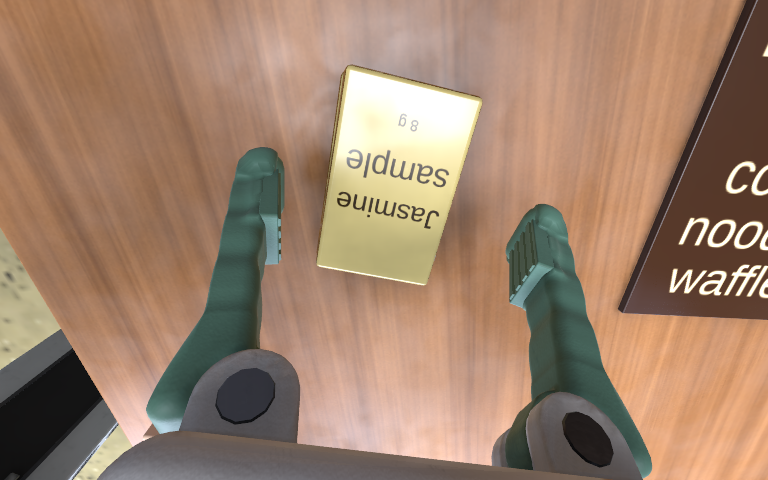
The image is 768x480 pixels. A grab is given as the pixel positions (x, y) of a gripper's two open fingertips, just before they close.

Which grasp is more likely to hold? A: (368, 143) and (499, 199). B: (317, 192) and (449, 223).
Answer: B

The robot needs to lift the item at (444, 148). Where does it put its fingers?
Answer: [[315, 166], [462, 198]]

